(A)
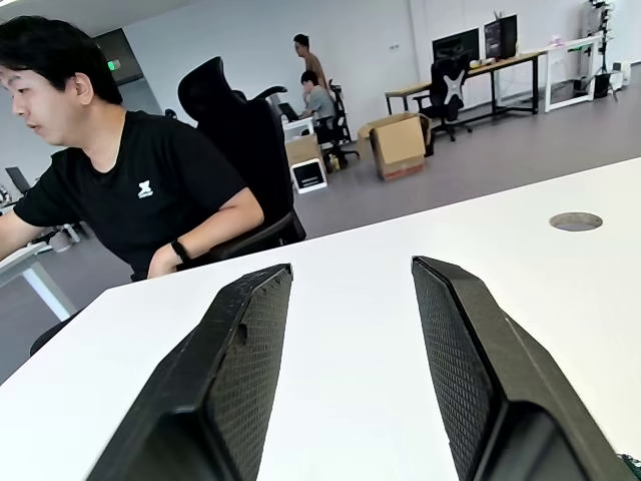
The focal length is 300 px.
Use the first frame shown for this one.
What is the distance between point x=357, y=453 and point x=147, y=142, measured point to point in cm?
87.8 centimeters.

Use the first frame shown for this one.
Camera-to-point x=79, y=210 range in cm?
86.5 centimeters.

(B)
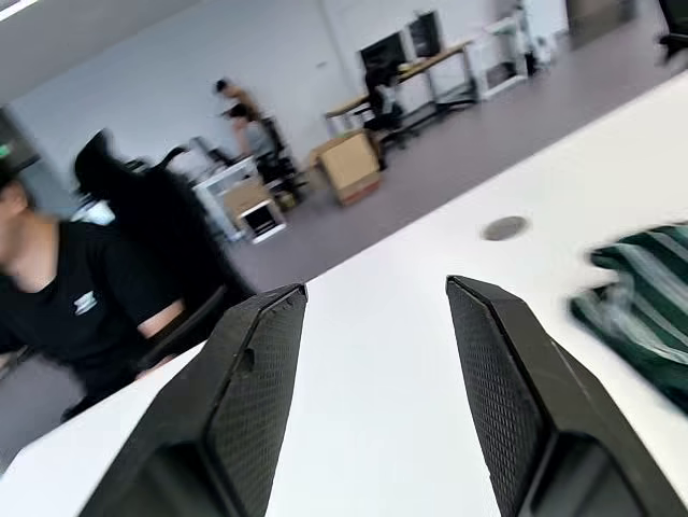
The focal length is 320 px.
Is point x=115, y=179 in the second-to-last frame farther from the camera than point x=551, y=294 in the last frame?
Yes.

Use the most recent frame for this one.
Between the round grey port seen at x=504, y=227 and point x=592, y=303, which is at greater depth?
The round grey port seen at x=504, y=227.

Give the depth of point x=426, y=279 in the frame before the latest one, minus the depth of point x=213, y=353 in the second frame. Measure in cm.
2.5 centimeters.

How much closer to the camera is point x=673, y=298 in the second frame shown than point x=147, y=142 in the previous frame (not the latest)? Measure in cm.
55.8 centimeters.

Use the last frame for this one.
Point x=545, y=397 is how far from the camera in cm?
5.4 centimeters.

